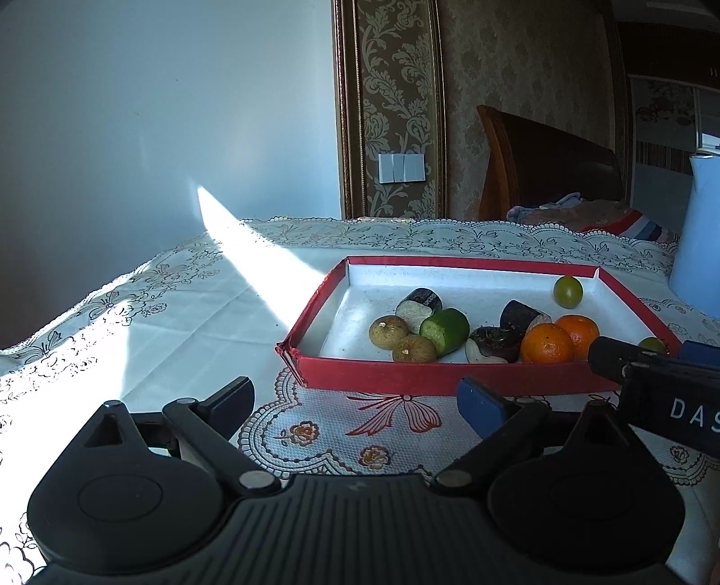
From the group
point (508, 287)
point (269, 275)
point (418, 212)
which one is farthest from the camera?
point (418, 212)

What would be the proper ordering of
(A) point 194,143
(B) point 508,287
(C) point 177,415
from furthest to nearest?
1. (A) point 194,143
2. (B) point 508,287
3. (C) point 177,415

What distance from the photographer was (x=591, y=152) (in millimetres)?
1608

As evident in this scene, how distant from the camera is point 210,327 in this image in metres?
0.310

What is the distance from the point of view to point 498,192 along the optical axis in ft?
3.808

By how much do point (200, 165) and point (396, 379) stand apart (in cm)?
80.1

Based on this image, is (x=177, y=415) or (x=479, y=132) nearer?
(x=177, y=415)

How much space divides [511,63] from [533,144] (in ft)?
1.319

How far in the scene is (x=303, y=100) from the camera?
802mm

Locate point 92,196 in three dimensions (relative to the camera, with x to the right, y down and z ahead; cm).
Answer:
(-67.0, -26.1, 63.3)

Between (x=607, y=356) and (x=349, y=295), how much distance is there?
0.878 feet

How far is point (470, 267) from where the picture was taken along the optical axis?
359 mm

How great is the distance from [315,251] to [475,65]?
112.9 centimetres

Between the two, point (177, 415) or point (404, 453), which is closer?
point (177, 415)

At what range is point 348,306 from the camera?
340mm

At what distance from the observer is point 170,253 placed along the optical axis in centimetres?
56.5

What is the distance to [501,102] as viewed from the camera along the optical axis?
3.804 feet

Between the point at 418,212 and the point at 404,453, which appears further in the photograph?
the point at 418,212

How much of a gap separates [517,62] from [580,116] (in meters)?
0.786

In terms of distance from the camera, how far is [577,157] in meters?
1.483

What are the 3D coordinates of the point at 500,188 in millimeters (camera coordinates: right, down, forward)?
(550, -422, 1153)

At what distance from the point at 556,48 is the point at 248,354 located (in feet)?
7.083

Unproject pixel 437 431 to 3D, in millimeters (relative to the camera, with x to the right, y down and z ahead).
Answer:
(49, 80, 189)
